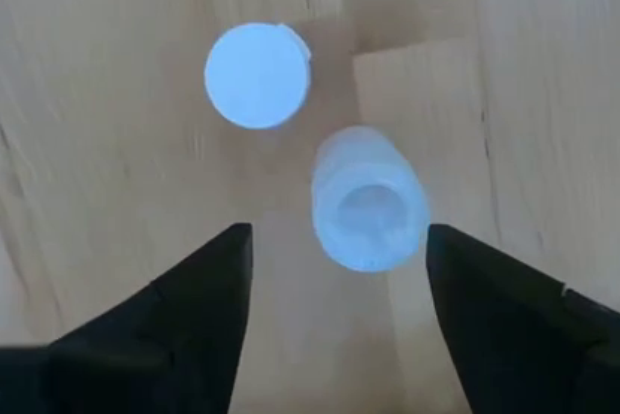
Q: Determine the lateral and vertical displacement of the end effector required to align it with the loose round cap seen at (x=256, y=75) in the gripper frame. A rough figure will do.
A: left: 0.02 m / up: 0.03 m
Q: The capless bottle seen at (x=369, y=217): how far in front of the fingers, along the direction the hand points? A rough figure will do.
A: 0.02 m
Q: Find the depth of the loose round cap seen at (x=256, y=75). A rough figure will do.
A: 0.12 m
